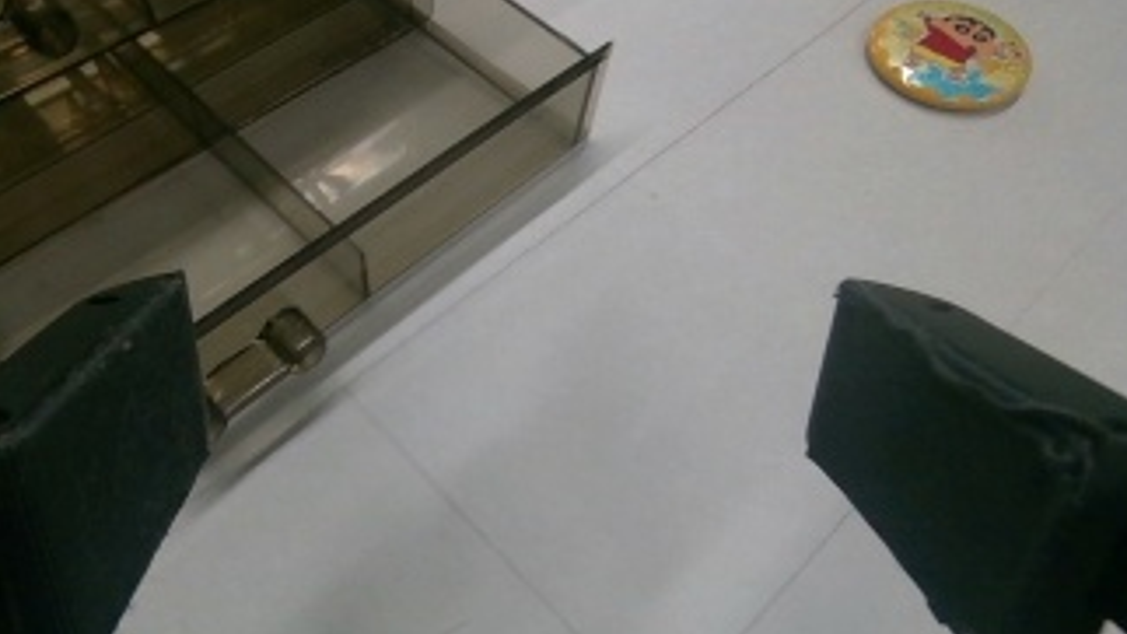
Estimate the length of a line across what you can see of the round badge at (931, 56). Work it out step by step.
True size: about 4.5 cm
Opposite edges: (869, 56), (1030, 56)
Size in the image = 1030 - 869 = 161 px
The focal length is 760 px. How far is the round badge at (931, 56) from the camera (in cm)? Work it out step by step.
Distance from the camera = focal length * true size / size in the image = 760 * 4.5 / 161 = 21.2 cm
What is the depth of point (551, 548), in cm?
15.1
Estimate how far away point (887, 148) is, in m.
0.20
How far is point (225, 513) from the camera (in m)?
0.15
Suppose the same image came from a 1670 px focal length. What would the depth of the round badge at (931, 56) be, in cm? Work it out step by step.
Distance from the camera = focal length * true size / size in the image = 1670 * 4.5 / 161 = 46.7 cm
